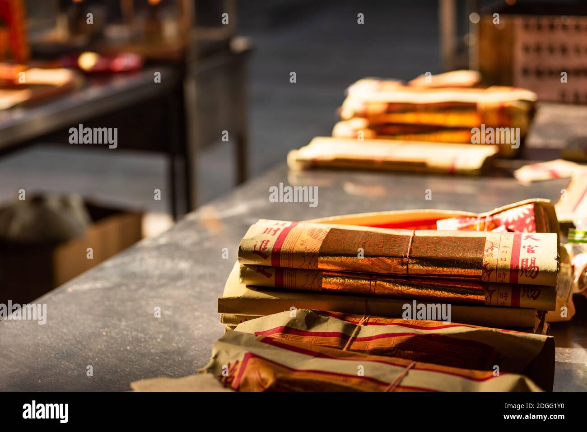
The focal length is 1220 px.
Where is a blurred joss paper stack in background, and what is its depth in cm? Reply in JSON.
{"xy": [424, 125], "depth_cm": 149.4}
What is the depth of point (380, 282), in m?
0.982
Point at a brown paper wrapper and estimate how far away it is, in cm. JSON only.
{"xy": [340, 369], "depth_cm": 89.7}
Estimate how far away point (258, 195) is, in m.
1.364
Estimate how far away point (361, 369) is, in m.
0.897
